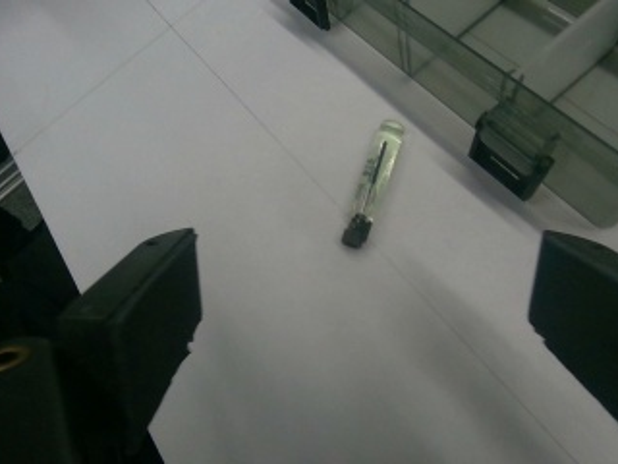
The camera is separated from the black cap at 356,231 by 0.154 m.
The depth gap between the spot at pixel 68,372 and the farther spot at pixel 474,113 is 0.086 m.
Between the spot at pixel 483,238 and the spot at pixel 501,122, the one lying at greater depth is the spot at pixel 483,238.
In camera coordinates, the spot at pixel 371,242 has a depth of 0.160 m.
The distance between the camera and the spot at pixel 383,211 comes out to 0.162 m.
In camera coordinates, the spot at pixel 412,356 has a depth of 0.143 m.
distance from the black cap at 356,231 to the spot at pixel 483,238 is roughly 0.046 m
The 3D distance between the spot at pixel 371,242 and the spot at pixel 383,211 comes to 0.013 m.
